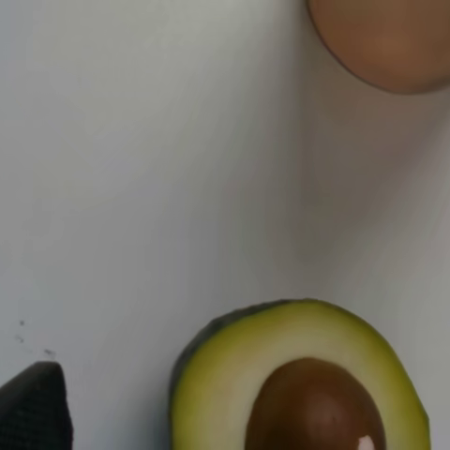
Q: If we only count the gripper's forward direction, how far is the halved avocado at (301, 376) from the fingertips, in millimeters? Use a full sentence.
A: The fingertips would draw even with the halved avocado at (301, 376) after a forward move of 6 millimeters.
